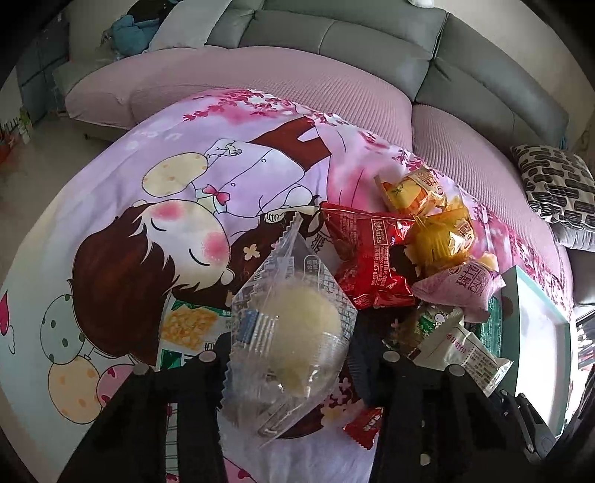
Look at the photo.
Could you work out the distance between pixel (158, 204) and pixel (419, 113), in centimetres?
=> about 77.6 cm
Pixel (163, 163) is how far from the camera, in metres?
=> about 0.190 m
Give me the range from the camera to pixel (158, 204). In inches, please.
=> about 6.6 in
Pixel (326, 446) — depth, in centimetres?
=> about 11.3 cm
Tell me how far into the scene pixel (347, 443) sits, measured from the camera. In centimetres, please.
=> about 11.5 cm
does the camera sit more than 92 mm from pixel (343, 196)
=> yep
